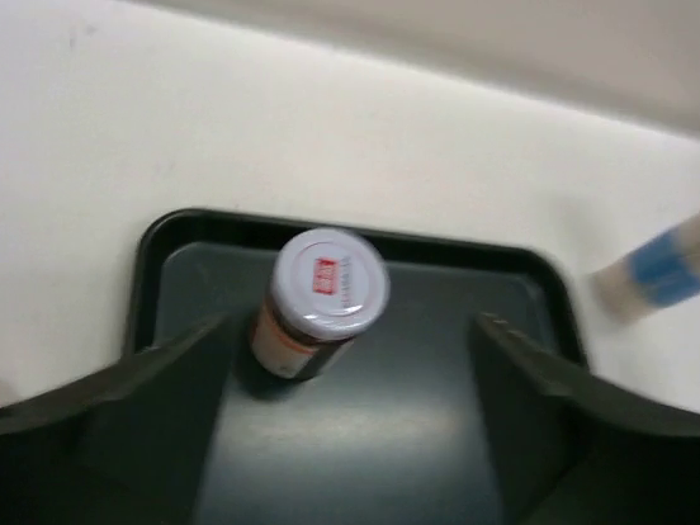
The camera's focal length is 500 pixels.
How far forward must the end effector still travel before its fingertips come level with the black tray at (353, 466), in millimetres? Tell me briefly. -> Roughly 22 mm.
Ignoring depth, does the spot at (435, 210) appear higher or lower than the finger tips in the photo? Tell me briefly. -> In the photo, the spot at (435, 210) appears higher than the finger tips.
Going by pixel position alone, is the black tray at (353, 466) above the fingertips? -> No.
